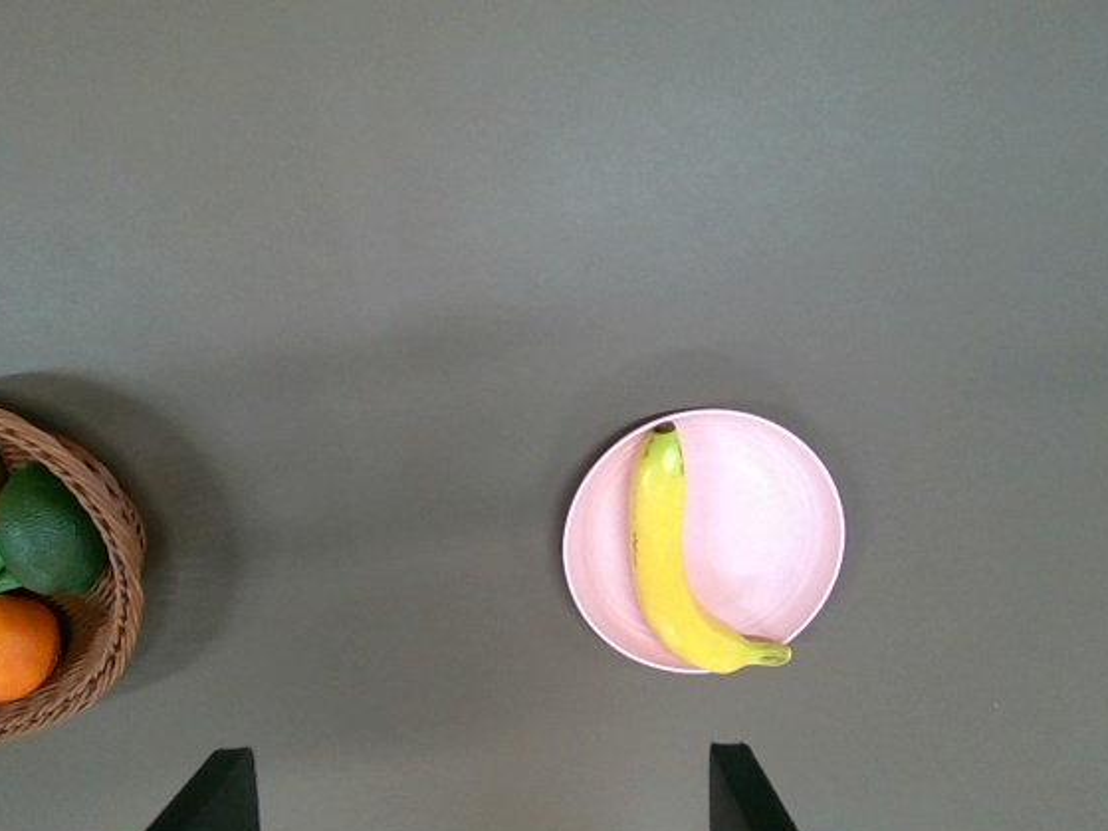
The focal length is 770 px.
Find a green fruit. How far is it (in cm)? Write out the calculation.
Location: (50, 546)
Edges: (6, 486), (85, 592)
Size in pixels = sqrt((85 - 6)^2 + (592 - 486)^2) = 132 px
True size: about 8.4 cm
Distance from the camera = focal length * true size / size in pixels = 770 * 8.4 / 132 = 49.0 cm
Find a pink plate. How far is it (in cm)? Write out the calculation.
Location: (764, 526)
Edges: (570, 584), (835, 489)
Size in pixels = sqrt((835 - 570)^2 + (584 - 489)^2) = 282 px
True size: about 19.7 cm
Distance from the camera = focal length * true size / size in pixels = 770 * 19.7 / 282 = 53.8 cm
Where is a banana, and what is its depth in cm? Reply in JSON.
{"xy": [716, 649], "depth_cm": 54.5}
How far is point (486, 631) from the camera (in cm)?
58.5
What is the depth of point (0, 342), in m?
0.52
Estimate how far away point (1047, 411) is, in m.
0.54
